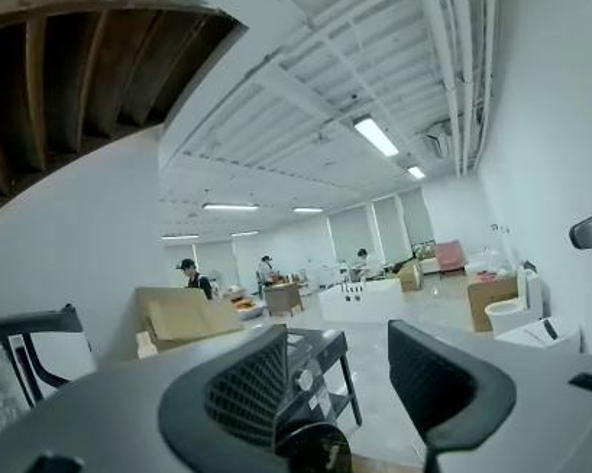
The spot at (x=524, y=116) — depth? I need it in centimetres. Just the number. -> 98.8
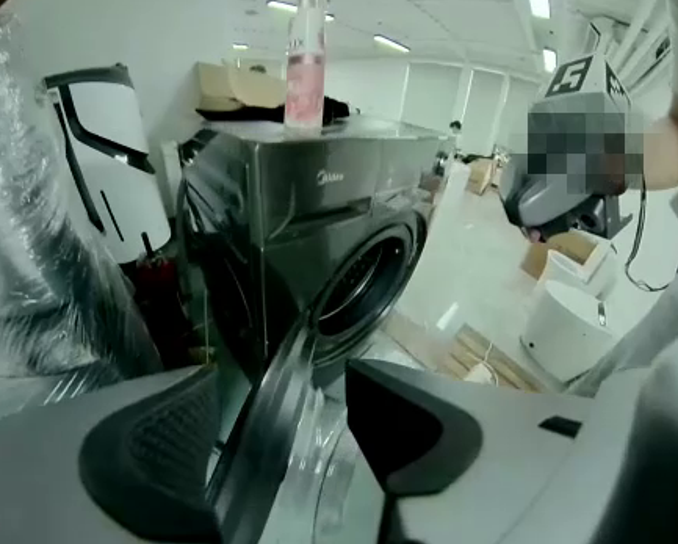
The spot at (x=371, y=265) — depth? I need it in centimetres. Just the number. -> 78.7
